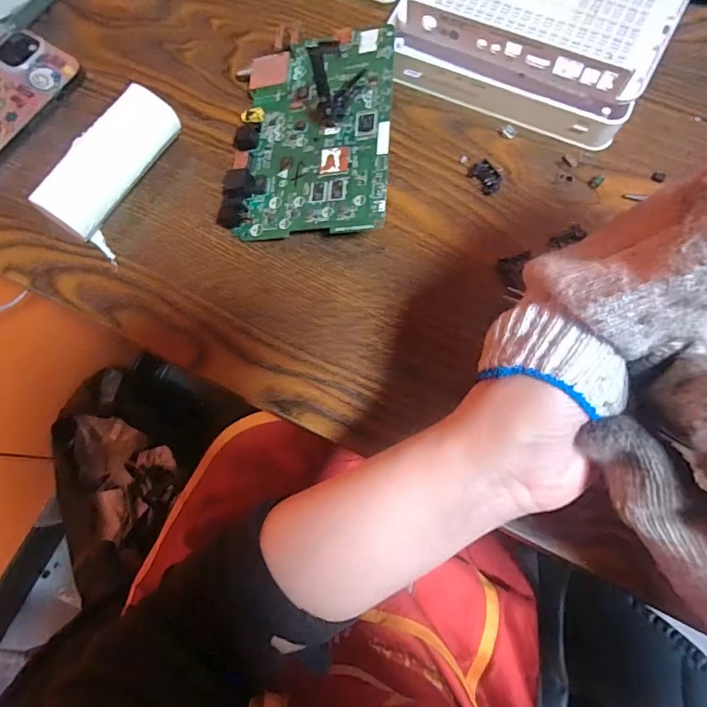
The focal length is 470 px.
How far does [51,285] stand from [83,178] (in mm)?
72

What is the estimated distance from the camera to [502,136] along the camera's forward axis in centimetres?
33.2

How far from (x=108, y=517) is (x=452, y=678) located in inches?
23.25

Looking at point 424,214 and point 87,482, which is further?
point 87,482

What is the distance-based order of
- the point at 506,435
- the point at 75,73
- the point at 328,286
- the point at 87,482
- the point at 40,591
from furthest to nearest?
1. the point at 40,591
2. the point at 87,482
3. the point at 75,73
4. the point at 328,286
5. the point at 506,435

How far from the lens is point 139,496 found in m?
0.750

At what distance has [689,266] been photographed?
0.422ft

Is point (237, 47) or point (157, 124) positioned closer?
point (157, 124)

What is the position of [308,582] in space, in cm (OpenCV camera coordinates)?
(-2.1, 10.4, 21.5)

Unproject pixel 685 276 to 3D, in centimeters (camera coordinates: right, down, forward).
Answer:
(9.2, -2.2, 13.1)

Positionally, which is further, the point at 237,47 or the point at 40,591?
the point at 40,591

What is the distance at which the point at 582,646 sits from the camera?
50.4 cm

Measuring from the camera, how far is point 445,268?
1.018 feet

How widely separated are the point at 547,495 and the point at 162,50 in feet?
1.309

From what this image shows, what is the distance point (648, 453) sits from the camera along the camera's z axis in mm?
153

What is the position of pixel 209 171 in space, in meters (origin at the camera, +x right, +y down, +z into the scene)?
(-0.103, -0.130, 0.325)

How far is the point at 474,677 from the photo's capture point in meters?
0.387

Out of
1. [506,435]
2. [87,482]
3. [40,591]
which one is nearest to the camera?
[506,435]

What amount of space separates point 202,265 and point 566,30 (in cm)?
29.8

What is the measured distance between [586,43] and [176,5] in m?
0.309

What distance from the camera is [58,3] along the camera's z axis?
357 mm

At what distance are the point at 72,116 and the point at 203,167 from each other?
0.329 ft

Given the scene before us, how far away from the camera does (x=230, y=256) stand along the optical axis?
30.9 centimetres
